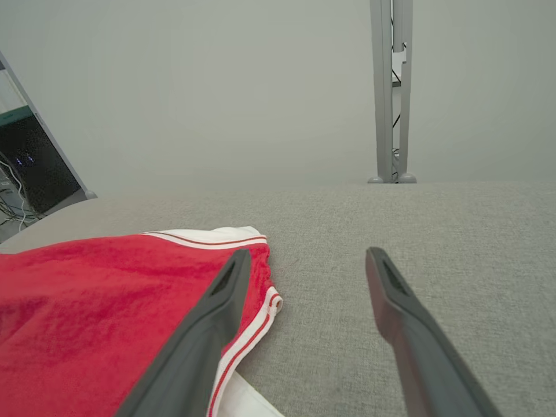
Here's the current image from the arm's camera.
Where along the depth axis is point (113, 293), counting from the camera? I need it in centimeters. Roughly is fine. Close to 22 centimeters.
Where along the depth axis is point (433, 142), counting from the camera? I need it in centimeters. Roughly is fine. Close to 57 centimeters.
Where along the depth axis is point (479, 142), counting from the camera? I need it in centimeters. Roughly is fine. Close to 54 centimeters.
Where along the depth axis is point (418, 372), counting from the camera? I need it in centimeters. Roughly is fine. Close to 6 centimeters.
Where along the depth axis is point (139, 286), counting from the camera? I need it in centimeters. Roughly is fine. Close to 23 centimeters.
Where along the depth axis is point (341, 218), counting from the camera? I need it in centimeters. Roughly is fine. Close to 31 centimeters.
